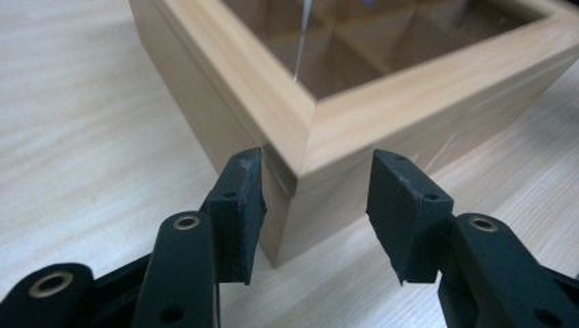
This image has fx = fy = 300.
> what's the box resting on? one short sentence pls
The box is resting on a pale, wood-grain surface.
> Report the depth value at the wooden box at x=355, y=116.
About 11.0 centimetres.
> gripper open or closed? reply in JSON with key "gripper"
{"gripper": "open"}
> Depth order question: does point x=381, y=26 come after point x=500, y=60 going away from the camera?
Yep.
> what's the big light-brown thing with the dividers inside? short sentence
It's a wooden box split into compartments.
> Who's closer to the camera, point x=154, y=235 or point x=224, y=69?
Point x=224, y=69.
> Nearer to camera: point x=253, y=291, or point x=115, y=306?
Point x=115, y=306.
